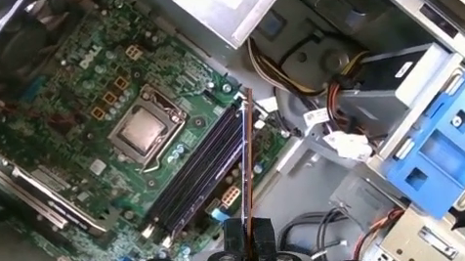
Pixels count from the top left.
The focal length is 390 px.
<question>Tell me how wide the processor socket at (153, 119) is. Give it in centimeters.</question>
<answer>roughly 4.9 cm</answer>
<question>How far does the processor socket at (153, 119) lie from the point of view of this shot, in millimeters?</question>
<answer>Looks like 371 mm.</answer>
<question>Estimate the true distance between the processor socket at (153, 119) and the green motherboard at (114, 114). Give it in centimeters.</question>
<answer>About 3.9 cm.</answer>
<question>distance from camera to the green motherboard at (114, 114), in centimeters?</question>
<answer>It's roughly 37.4 cm from the lens.</answer>
